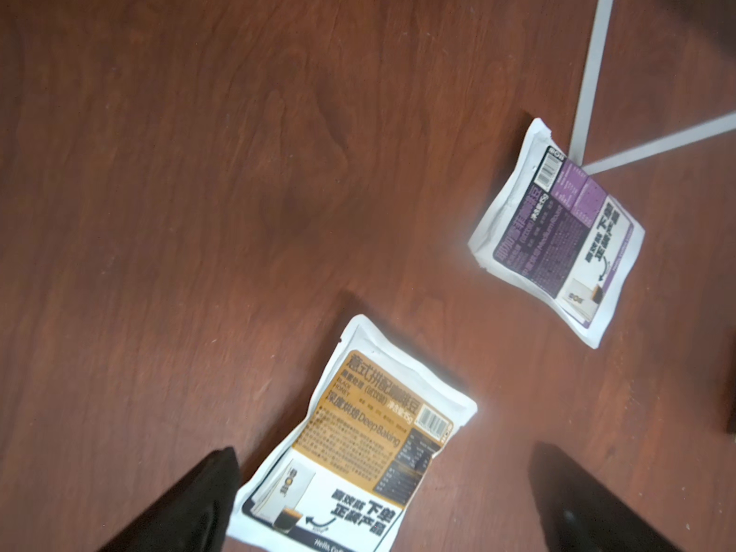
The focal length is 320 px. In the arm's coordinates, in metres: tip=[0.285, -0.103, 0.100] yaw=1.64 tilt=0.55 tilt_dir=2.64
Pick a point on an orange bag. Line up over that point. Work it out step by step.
Orange bag: pixel (362, 442)
Spot straight below the gripper: (343, 379)
Error right in the picture ≈ 0.011 m
Error up in the picture ≈ -0.033 m
Picture right, in the arm's axes = (cos(yaw), sin(yaw)) = (cos(1.64), sin(1.64)) = (-0.069, 0.998)
Picture up, in the arm's axes = (-sin(yaw), cos(yaw)) = (-0.998, -0.069)
Move = error right × picture right + error up × picture up = 0.011 × (-0.069, 0.998) + (-0.033) × (-0.998, -0.069) = (0.032, 0.013) m
New position = tip + move = (0.285, -0.103) + (0.032, 0.013) = (0.317, -0.090) m
Distance to move = √(0.032² + 0.013²) = 0.035 m
Lined up before moving (within 0.02 m)? 0.035 ≥ 0.02, so no
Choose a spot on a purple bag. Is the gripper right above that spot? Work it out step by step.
Purple bag: pixel (561, 233)
Spot straight below the gripper: (343, 379)
Error right in the picture ≈ 0.140 m
Error up in the picture ≈ 0.076 m
Picture right, in the arm's axes = (cos(yaw), sin(yaw)) = (cos(1.64), sin(1.64)) = (-0.069, 0.998)
Picture up, in the arm's axes = (-sin(yaw), cos(yaw)) = (-0.998, -0.069)
Move = error right × picture right + error up × picture up = 0.140 × (-0.069, 0.998) + 0.076 × (-0.998, -0.069) = (-0.086, 0.134) m
New position = tip + move = (0.285, -0.103) + (-0.086, 0.134) = (0.199, 0.031) m
Distance to move = √((-0.086)² + 0.134²) = 0.159 m
Lined up (within 0.02 m)? 0.159 ≥ 0.02, so no
